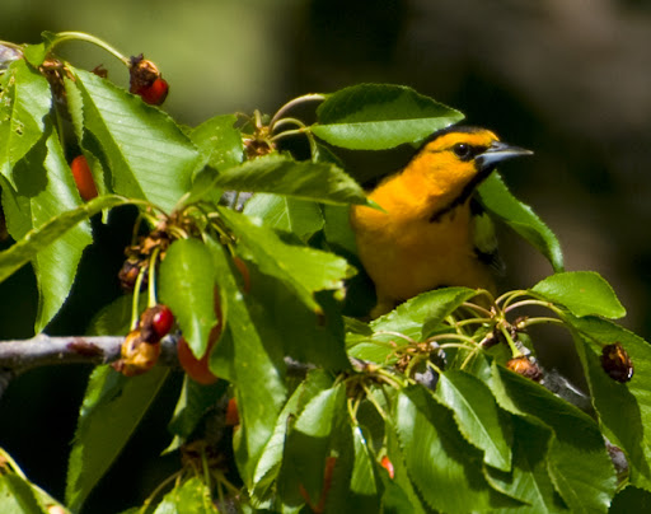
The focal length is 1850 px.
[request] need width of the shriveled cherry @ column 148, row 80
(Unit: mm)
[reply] 13
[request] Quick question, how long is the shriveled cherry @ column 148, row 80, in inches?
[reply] 0.8
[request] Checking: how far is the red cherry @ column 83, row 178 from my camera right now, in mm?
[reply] 685
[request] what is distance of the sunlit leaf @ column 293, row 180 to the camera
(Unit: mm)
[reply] 549
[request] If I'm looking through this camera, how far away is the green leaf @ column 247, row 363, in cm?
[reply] 54.5
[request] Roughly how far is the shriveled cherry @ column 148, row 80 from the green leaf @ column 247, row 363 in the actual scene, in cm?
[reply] 18.3
